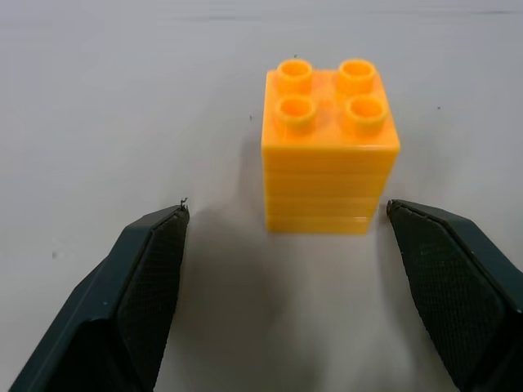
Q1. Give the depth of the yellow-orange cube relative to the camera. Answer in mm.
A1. 74 millimeters

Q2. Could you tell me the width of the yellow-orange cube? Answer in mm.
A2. 31 millimeters

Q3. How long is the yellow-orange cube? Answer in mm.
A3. 47 millimeters

